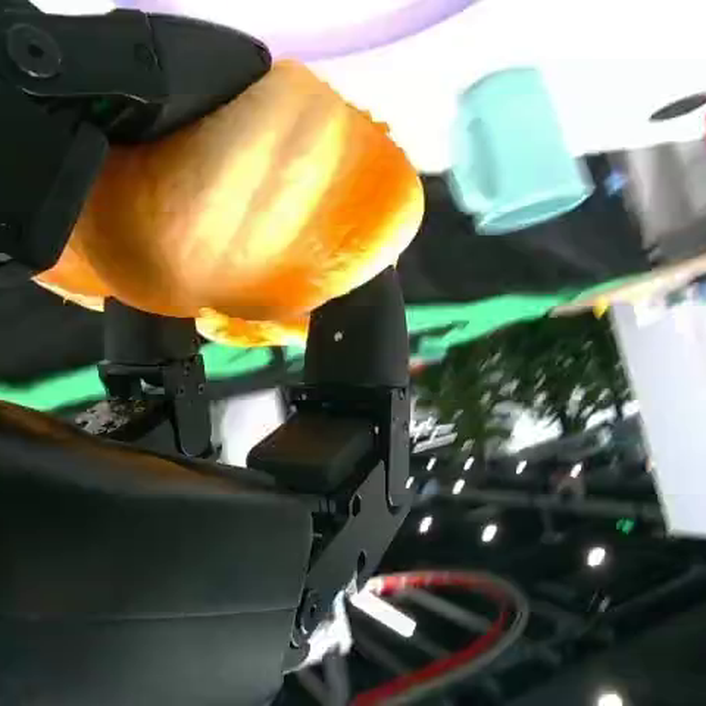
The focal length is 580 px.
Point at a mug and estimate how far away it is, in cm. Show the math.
Position in the image: (516, 177)
Opposite edges: (450, 180), (560, 128)
Apparent size = √((560 - 450)² + (180 - 128)²) = 122 px
True size ≈ 8.3 cm
Distance = focal length · true size / apparent size = 580 · 8.3 / 122 = 39.5 cm
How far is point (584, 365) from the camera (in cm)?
353.8
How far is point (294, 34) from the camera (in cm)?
27.0
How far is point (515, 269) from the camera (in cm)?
88.0
